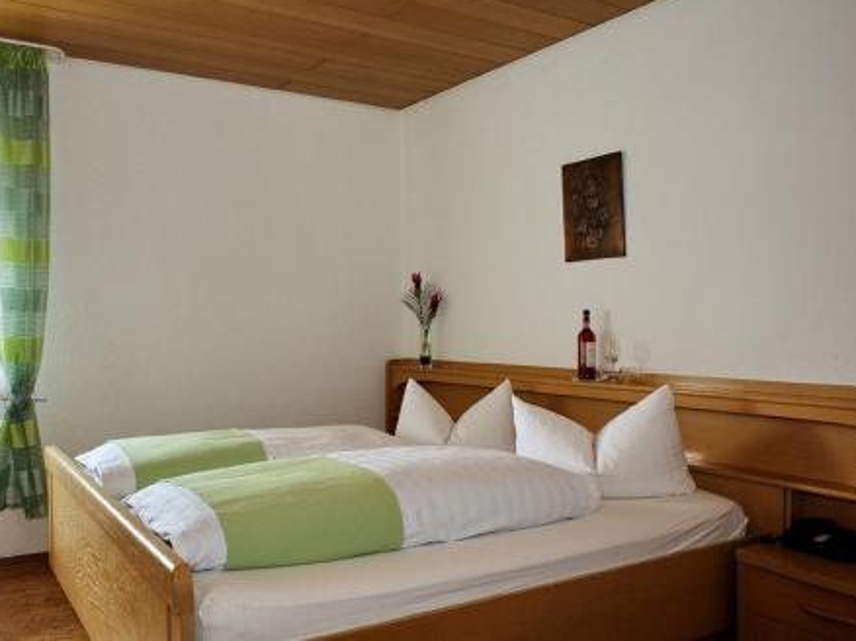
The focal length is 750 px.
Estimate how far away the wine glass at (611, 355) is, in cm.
324.8
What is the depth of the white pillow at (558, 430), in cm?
280.1
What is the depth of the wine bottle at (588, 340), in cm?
323.9
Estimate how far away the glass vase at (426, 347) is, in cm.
429.7
